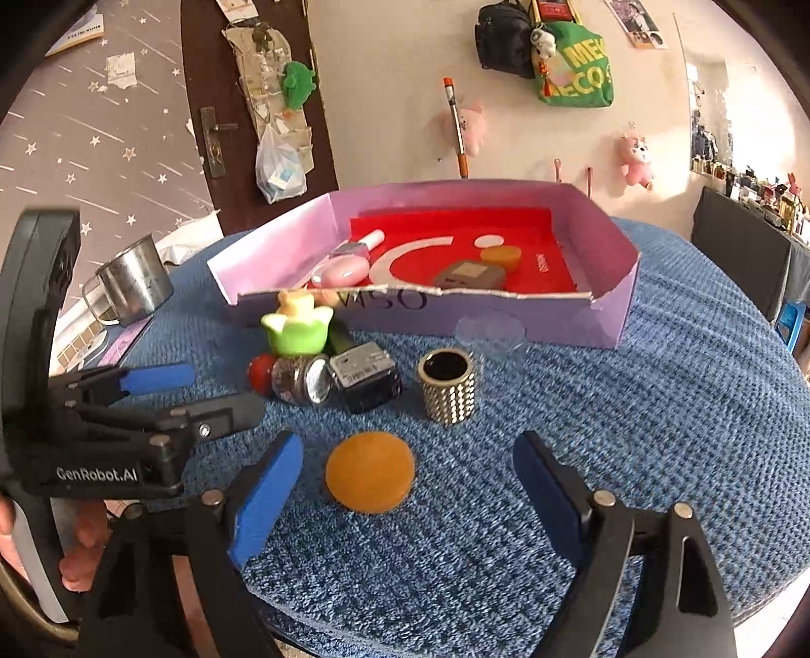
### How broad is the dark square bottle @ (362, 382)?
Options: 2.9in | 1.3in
1.3in

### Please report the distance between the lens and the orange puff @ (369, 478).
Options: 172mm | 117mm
117mm

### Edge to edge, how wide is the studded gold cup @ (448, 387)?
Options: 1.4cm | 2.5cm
2.5cm

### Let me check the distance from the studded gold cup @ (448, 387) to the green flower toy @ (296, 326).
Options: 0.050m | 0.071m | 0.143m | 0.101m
0.101m

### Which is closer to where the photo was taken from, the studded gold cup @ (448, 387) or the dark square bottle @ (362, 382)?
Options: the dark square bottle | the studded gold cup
the studded gold cup

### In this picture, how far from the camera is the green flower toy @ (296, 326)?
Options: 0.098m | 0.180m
0.180m

